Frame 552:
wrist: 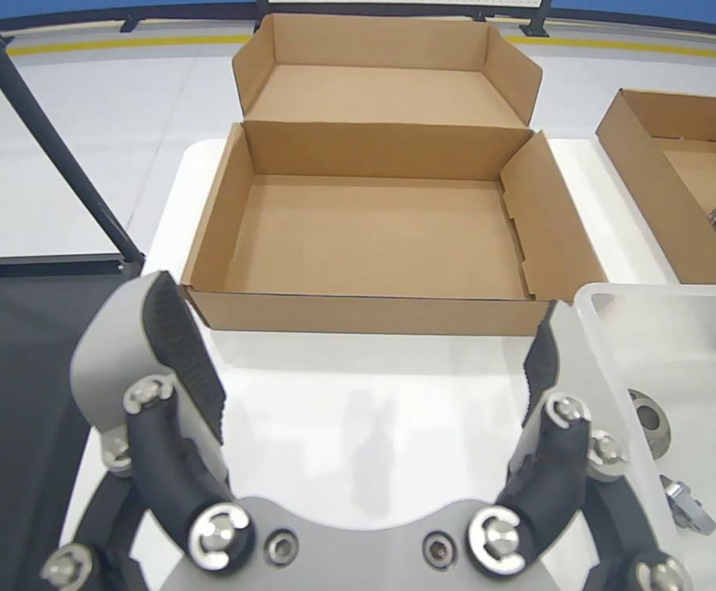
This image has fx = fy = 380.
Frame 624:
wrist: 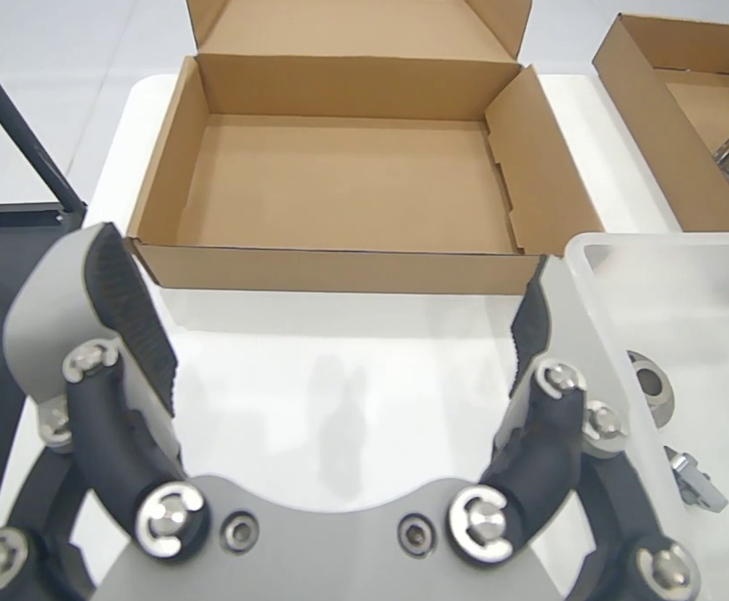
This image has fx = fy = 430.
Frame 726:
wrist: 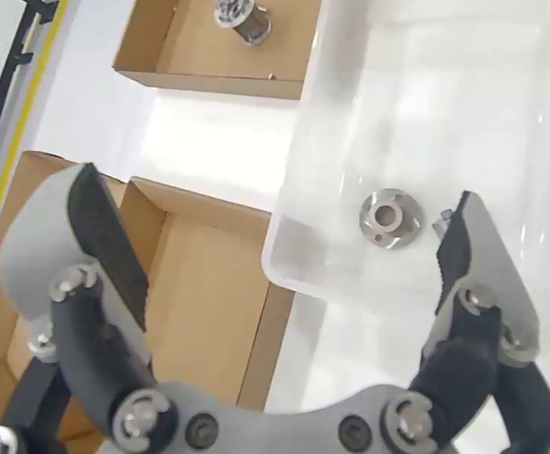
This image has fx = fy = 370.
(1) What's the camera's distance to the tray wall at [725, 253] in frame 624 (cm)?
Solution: 29.4
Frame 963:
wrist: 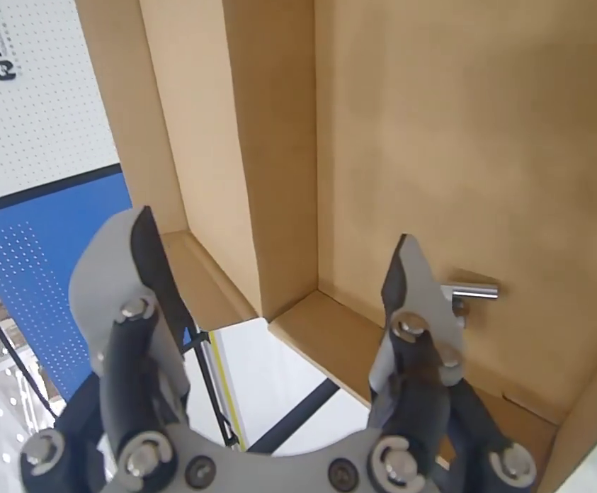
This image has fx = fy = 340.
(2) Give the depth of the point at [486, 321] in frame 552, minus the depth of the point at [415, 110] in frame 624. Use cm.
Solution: -11.3
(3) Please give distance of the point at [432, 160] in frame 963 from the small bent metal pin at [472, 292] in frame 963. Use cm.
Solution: 7.9
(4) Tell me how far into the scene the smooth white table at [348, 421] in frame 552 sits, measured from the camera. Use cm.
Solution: 29.3
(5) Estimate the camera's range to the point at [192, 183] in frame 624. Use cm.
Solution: 36.2
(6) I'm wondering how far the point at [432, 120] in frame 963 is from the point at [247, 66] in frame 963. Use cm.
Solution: 10.9
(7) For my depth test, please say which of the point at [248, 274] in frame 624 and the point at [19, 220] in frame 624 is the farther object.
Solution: point at [19, 220] in frame 624
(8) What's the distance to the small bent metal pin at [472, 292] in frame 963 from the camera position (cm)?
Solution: 20.7
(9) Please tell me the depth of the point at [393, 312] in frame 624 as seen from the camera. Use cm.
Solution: 33.2
